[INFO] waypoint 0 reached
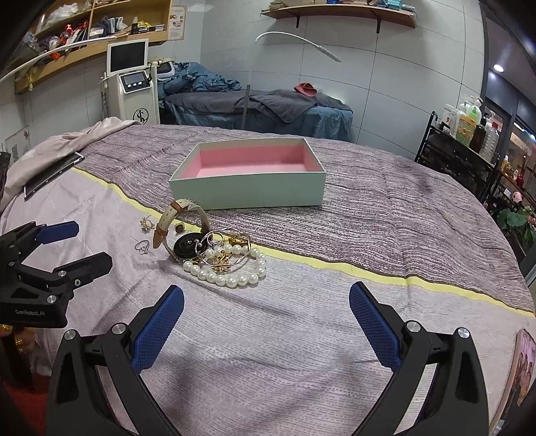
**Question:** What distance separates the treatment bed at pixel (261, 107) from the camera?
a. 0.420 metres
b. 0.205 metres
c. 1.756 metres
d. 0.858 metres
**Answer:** d

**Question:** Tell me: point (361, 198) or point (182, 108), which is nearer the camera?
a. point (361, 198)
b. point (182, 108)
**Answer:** a

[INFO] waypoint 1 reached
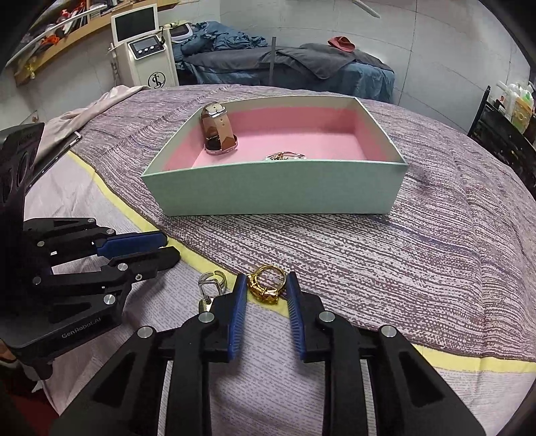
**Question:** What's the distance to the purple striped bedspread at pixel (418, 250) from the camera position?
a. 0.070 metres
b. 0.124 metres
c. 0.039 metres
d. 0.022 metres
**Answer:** b

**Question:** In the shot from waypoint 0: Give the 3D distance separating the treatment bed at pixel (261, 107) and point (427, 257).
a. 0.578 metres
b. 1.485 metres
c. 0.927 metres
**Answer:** c

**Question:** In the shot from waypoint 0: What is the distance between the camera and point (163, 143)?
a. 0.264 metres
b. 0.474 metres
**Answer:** b

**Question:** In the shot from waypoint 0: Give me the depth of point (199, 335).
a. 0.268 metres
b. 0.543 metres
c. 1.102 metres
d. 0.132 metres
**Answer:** d

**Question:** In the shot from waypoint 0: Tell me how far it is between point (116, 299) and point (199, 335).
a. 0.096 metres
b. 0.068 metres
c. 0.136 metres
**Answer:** a

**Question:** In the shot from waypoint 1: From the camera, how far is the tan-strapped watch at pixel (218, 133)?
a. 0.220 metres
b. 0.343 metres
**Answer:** a

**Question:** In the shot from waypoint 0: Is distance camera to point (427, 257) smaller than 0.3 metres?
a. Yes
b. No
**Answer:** a

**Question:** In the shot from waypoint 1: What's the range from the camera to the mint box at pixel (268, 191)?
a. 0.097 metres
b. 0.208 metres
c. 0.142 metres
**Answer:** c

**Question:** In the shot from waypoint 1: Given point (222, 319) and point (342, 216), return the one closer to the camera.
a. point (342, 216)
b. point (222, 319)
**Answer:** b

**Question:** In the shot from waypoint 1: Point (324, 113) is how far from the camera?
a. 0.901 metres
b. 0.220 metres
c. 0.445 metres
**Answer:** b

